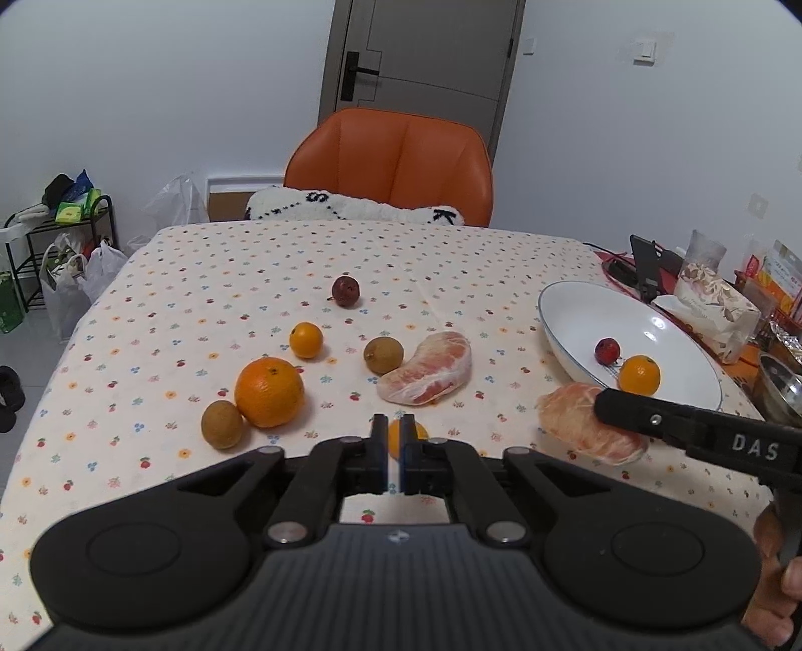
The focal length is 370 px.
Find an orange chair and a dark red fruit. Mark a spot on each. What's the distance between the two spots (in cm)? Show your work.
Orange chair: at (391, 160), depth: about 79.8 cm
Dark red fruit: at (346, 291), depth: about 31.5 cm
Difference in the image plane: about 36.6 cm
Depth difference = 79.8 - 31.5 = 48.3 cm
Straight-line distance = sqrt(difference in the image plane^2 + depth difference^2) = sqrt(36.6^2 + 48.3^2) = 60.6 cm
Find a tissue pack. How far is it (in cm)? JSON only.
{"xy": [717, 311], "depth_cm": 35.9}
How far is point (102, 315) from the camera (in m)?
0.257
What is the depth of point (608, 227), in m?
1.068
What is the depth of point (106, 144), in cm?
112.0
